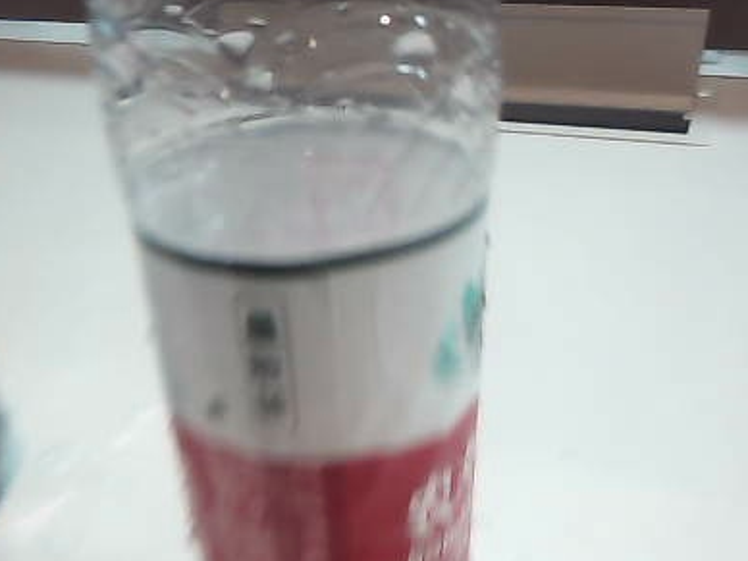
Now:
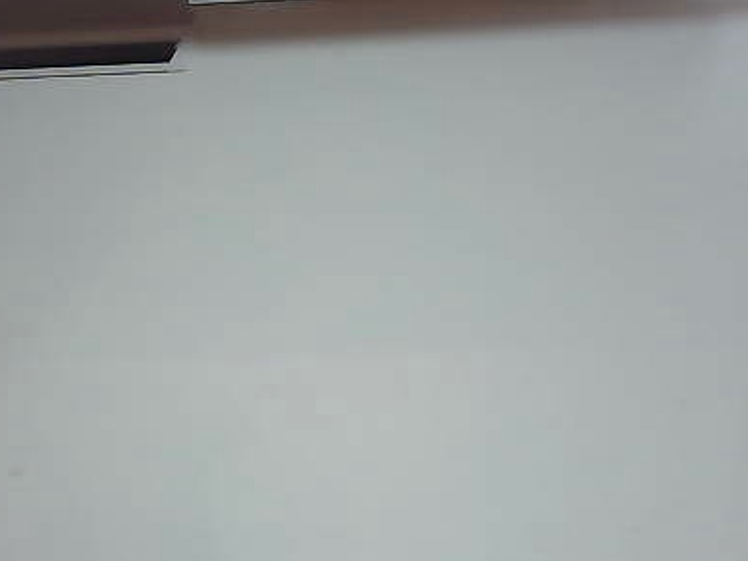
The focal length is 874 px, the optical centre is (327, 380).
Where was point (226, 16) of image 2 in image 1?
[739, 92]
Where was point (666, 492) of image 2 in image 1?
out of view
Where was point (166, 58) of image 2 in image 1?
[682, 130]
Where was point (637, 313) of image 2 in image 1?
out of view
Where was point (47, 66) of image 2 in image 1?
[539, 123]
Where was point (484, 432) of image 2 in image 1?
out of view
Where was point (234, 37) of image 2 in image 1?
out of view
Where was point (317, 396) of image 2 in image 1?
out of view
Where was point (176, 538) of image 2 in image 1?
out of view
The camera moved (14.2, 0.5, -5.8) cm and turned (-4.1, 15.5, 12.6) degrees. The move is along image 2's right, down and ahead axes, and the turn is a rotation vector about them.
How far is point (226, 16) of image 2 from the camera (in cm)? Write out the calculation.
In image 1: (739, 92)
Lens distortion: small
With the camera's turn undone = (739, 92) rotated by (4.1, -15.5, -12.6) degrees = (412, -9)
Disparity in x = 412 − 226 = 186 px
Pixels from centre = 412 − 327 = 85 px
Depth = (focal length × move right − pixels from centre × move ahead) / disparity = (874 × 14.2 − 85 × (-5.8)) / 186 = (12410.8 − (-493)) / 186 = 12903.8 / 186 = 69.4 cm
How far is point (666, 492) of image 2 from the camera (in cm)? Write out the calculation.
In image 1: out of view, so can't triangulate
Depth ≈ 27.0 cm
